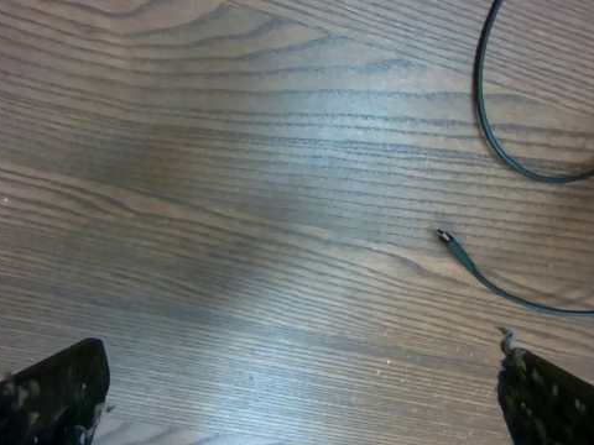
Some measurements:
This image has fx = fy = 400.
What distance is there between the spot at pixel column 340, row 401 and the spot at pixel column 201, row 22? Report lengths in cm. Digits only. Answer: 27.1
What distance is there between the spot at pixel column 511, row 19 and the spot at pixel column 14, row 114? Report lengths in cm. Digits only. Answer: 31.1
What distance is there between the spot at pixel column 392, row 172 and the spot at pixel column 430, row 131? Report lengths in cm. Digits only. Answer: 3.6
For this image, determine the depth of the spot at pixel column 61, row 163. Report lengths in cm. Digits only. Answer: 24.5
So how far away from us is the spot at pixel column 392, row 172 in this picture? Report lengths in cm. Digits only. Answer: 26.5
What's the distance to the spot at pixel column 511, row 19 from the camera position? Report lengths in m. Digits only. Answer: 0.252
